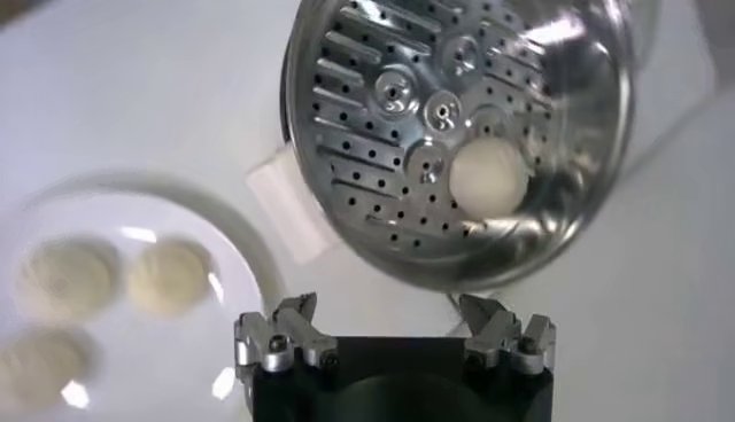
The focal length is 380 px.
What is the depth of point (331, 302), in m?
0.49
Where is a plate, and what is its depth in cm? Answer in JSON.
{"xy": [162, 374], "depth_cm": 43.3}
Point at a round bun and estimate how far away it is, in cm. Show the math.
Position in the image: (167, 278)
Edges: (168, 242), (168, 315)
Apparent size = 315 - 242 = 73 px
Physical size ≈ 8.6 cm
Depth = focal length · physical size / apparent size = 380 · 8.6 / 73 = 44.8 cm
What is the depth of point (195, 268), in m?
0.43
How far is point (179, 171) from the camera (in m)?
0.43
